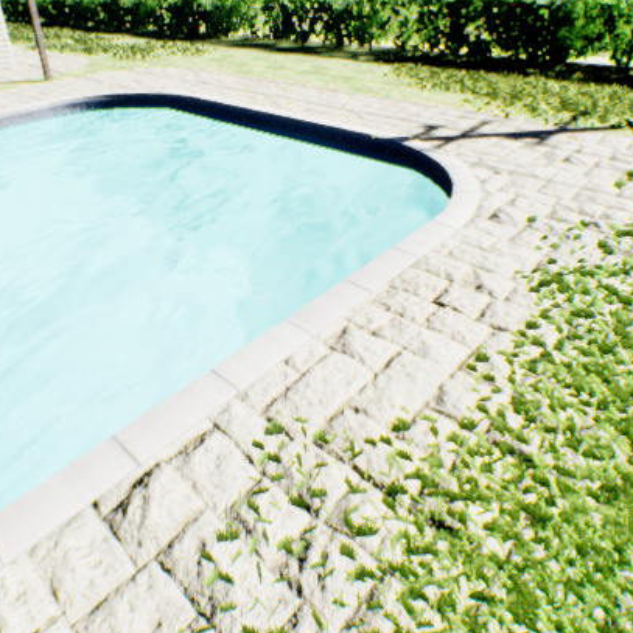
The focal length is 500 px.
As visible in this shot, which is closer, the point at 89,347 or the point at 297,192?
the point at 89,347

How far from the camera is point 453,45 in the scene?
14.1 metres

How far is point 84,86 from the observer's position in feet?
39.7

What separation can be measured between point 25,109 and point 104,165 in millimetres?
2391

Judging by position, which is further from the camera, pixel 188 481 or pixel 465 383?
pixel 465 383

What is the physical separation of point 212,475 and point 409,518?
1140 mm

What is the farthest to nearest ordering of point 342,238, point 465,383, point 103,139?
point 103,139 → point 342,238 → point 465,383

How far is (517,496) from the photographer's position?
304 cm

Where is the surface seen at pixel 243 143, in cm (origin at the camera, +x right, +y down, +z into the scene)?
(-166, -388, 1062)

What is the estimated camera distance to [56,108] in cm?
1072

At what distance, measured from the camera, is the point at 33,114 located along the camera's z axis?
34.0 ft

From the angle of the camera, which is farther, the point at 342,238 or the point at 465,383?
the point at 342,238

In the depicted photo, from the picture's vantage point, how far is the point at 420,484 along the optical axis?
10.2 feet

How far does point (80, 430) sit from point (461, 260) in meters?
5.30

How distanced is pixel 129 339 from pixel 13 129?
627cm

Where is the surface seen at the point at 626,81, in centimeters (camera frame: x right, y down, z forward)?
(696, -542, 1177)

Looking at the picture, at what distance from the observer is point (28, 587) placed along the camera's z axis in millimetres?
2512

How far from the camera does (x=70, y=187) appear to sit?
11.9 metres

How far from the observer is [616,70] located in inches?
505

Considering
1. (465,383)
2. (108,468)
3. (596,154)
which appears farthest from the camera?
(596,154)

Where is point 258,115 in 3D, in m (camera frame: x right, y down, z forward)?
(-1.22, -4.22, 9.93)

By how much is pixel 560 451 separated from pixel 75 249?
10399mm

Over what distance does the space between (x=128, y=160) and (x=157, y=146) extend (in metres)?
0.93
